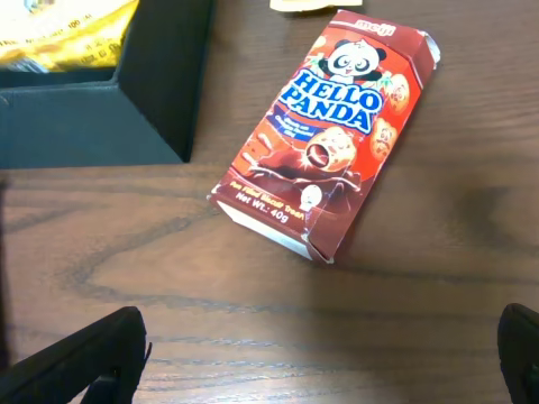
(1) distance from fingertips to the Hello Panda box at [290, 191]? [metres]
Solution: 0.09 meters
